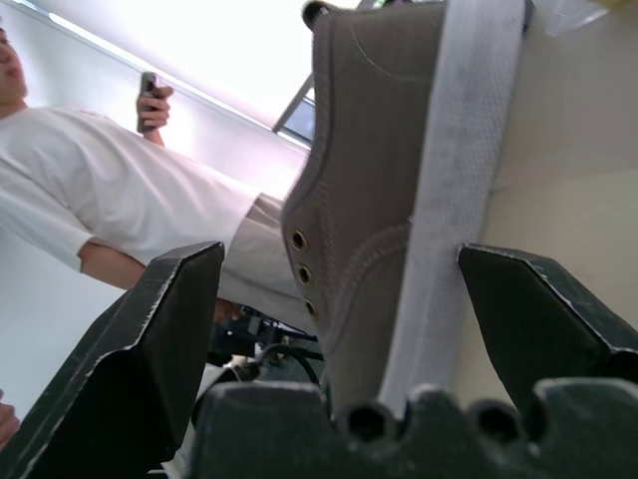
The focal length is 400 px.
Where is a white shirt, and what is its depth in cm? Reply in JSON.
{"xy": [110, 211], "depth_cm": 95.0}
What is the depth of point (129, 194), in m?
0.978
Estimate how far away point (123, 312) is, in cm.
6.3
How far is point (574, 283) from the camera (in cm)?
7.1
